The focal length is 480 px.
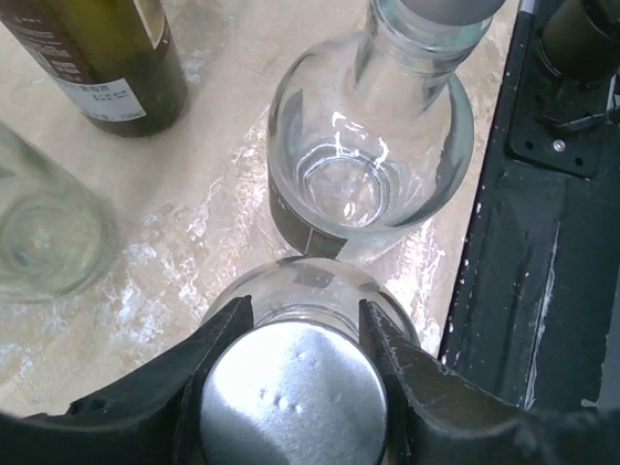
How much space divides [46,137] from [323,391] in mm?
326

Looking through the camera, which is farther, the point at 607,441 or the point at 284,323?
the point at 284,323

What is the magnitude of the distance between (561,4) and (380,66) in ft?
0.96

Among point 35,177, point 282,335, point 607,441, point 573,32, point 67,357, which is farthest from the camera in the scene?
point 573,32

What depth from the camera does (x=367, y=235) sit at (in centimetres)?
20.9

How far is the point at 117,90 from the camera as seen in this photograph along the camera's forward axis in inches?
10.54

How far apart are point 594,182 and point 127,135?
13.41 inches

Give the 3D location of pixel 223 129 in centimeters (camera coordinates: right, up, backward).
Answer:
(-6.2, 7.4, -34.5)

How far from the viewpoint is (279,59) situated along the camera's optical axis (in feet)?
1.18

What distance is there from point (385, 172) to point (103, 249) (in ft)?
0.66

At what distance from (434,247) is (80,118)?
26.6cm

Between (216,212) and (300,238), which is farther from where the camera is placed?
(216,212)

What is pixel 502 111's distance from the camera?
0.36 m

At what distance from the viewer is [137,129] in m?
0.32

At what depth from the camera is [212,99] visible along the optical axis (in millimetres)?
349

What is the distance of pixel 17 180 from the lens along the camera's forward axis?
0.692 ft

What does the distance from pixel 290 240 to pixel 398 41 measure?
0.17m

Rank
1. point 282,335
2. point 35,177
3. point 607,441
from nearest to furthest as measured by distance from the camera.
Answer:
point 607,441 → point 282,335 → point 35,177

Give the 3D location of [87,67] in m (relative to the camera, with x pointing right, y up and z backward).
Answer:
(-0.112, 0.083, -0.244)

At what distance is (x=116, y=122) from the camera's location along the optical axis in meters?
0.30

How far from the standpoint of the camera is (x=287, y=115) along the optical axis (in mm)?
204

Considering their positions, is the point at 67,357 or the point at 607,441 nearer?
the point at 607,441

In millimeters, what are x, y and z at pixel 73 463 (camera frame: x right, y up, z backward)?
(-16, -15, -32)
